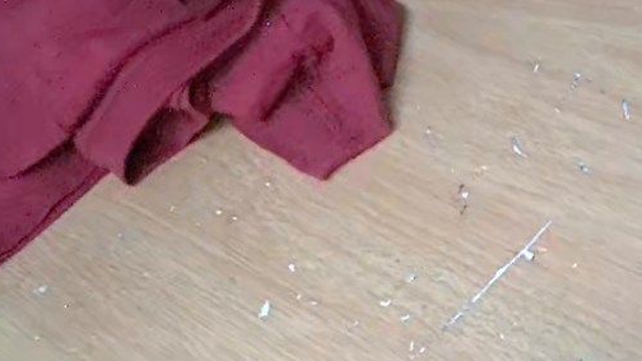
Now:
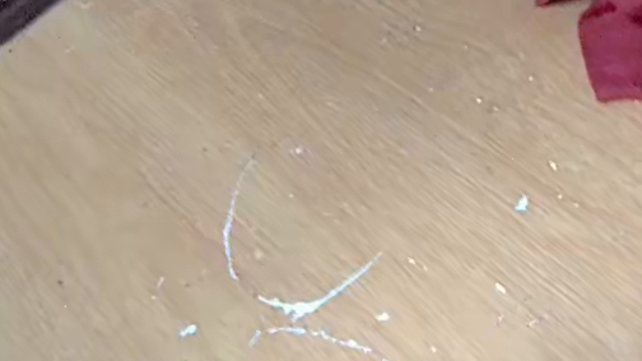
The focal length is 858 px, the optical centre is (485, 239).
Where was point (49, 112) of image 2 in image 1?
out of view
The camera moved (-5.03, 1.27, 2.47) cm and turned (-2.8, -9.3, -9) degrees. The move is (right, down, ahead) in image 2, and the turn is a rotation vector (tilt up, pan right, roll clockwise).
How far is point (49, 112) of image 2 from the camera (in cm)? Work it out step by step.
In image 1: out of view, so can't triangulate
Estimated depth ≈ 46.5 cm
